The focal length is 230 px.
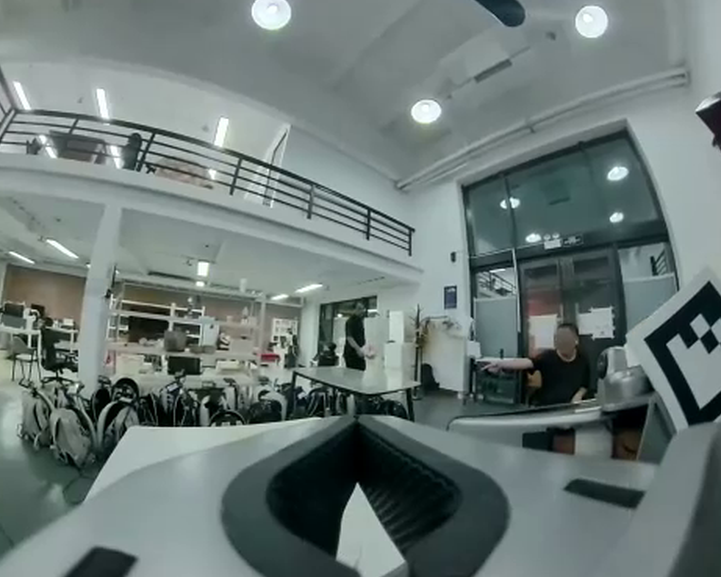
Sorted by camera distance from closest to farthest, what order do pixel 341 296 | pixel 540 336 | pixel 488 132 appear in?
pixel 540 336 → pixel 488 132 → pixel 341 296

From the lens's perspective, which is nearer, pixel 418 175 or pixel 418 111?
pixel 418 111

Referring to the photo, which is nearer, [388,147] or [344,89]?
[344,89]

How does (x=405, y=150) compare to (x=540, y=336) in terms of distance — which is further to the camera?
(x=405, y=150)

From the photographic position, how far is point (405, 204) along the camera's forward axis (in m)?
5.53

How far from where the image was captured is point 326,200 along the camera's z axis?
3982mm

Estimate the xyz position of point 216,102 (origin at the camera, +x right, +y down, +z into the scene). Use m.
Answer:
(-2.915, -3.904, 3.730)

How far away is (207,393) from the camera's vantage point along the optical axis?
1920 mm

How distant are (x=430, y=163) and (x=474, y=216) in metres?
1.58

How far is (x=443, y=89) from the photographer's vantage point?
3.55m

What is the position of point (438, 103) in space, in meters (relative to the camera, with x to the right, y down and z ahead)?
(1.400, -3.304, 3.556)

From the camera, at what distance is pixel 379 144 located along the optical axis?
485.1 cm

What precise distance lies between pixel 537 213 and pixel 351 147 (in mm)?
3739

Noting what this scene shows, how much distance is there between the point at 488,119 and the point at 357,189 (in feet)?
9.66

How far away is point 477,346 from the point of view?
12.281ft

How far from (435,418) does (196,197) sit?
164.37 inches

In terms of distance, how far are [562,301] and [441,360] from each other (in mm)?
2336

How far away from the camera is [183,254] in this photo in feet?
12.67

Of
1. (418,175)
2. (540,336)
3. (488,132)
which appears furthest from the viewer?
(418,175)

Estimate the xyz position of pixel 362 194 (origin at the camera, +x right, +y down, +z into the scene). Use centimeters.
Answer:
(3.7, -192.5, 468.6)

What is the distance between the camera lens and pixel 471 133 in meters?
4.11

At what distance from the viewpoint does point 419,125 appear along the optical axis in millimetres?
4493

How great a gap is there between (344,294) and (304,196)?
126.20 inches
